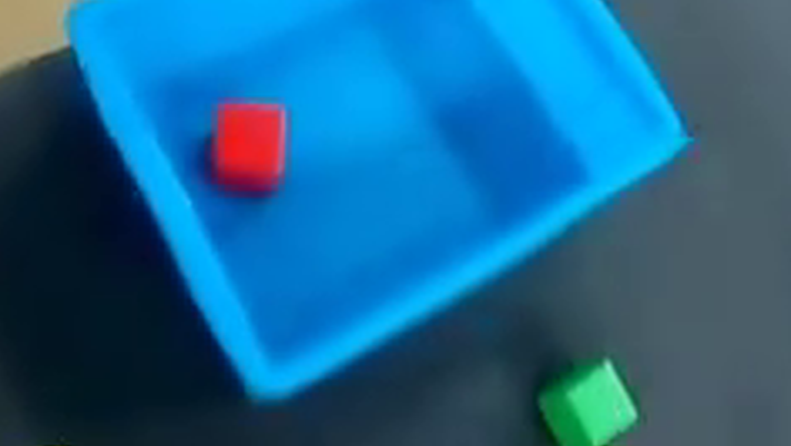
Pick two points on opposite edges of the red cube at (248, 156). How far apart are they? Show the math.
Physical span: about 3.8 cm
Edge pixels: (248, 102), (248, 192)
Span in the image = 192 - 102 = 90 px
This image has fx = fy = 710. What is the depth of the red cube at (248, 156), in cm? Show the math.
Depth = focal length * physical span / span in the image = 710 * 3.8 / 90 = 30.0 cm
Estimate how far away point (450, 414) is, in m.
0.304
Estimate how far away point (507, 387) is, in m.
0.313
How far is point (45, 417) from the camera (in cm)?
27.0
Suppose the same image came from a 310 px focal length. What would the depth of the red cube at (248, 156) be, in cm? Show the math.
Depth = focal length * physical span / span in the image = 310 * 3.8 / 90 = 13.1 cm
